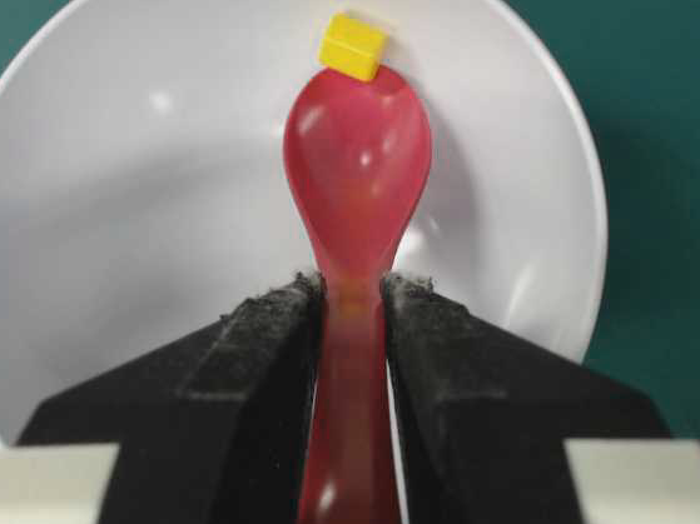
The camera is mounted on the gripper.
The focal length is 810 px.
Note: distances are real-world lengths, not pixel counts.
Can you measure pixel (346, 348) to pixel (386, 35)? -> 99 millimetres.
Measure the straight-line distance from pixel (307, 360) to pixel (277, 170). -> 122 millimetres.
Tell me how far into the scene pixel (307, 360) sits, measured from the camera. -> 128 millimetres.
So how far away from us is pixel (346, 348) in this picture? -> 140 millimetres.
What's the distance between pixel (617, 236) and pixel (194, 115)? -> 128 millimetres.
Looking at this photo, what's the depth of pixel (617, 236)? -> 238 millimetres.
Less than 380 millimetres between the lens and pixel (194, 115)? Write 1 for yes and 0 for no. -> 1
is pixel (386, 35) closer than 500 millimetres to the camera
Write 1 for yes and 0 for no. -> 1
